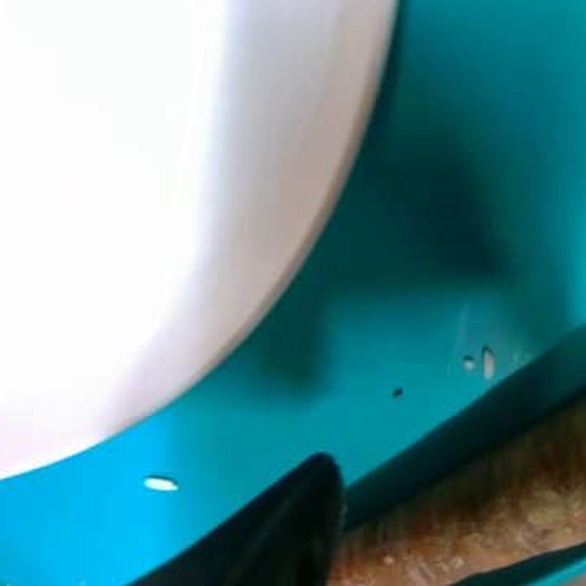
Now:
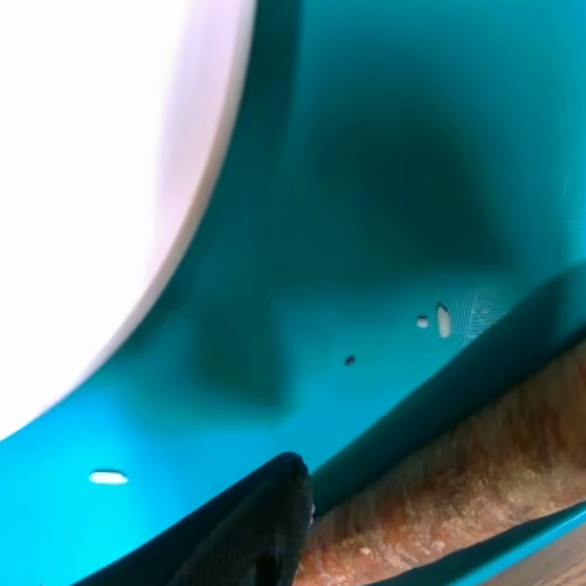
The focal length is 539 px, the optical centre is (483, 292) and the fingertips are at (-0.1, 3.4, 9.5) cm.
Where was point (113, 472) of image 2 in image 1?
[165, 479]
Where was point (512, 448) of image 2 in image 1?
[536, 467]
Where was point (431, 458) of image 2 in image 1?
[461, 476]
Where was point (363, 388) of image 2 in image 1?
[403, 413]
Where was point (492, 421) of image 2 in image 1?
[521, 444]
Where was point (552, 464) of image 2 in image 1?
[571, 486]
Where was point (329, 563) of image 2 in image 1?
[352, 570]
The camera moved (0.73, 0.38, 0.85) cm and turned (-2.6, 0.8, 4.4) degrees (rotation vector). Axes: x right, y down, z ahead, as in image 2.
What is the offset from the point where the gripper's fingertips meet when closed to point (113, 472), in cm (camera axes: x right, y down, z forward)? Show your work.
Same point in image 1: (165, 479)
Lens distortion: small
With the camera's turn undone = (165, 479) rotated by (2.6, -0.8, -4.4) degrees = (174, 477)
Shift in x = 174 − 113 = 61 px
Pixels from centre = 174 − 483 = -309 px
Depth = (focal length × move right − pixels from centre × move ahead) ÷ shift = (539 × 0.73 − (-309) × 0.85) ÷ 61 = (393.47 − (-262.65)) ÷ 61 = 656.12 ÷ 61 = 10.8 cm
Right of the camera = (x − centre x) × depth ÷ focal length = (113 − 483) × 10.8 ÷ 539 = -7.4 cm
Down from the camera = (y − centre y) × depth ÷ focal length = (472 − 292) × 10.8 ÷ 539 = 3.6 cm
From the fingertips = (right, down, depth) − fingertips = (-7.4, 3.6, 10.8) − (-0.1, 3.4, 9.5) = (-7.3, 0.2, 1.3) cm
Between the fingers? no
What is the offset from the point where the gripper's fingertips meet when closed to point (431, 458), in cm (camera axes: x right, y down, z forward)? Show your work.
Same point in image 1: (461, 476)
Lens distortion: small
With the camera's turn undone = (461, 476) rotated by (2.6, -0.8, -4.4) degrees = (467, 451)
Shift in x = 467 − 431 = 36 px
Pixels from centre = 467 − 483 = -16 px
Depth = (focal length × move right − pixels from centre × move ahead) ÷ shift = (539 × 0.73 − (-16) × 0.85) ÷ 36 = (393.47 − (-13.6)) ÷ 36 = 407.07 ÷ 36 = 11.3 cm
Right of the camera = (x − centre x) × depth ÷ focal length = (431 − 483) × 11.3 ÷ 539 = -1.1 cm
Down from the camera = (y − centre y) × depth ÷ focal length = (458 − 292) × 11.3 ÷ 539 = 3.5 cm
From the fingertips = (right, down, depth) − fingertips = (-1.1, 3.5, 11.3) − (-0.1, 3.4, 9.5) = (-1.0, 0.1, 1.8) cm
Between the fingers? no
